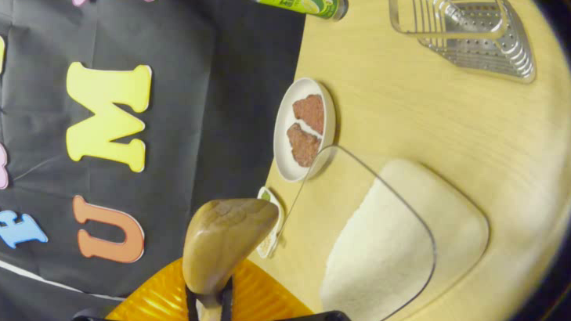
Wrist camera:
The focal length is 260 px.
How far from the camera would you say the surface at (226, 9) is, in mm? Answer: 552
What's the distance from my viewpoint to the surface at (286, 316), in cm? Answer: 8
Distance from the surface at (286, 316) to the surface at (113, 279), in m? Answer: 1.04
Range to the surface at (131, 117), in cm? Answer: 60
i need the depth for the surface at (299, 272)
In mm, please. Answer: 461
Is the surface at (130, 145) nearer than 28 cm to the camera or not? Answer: nope
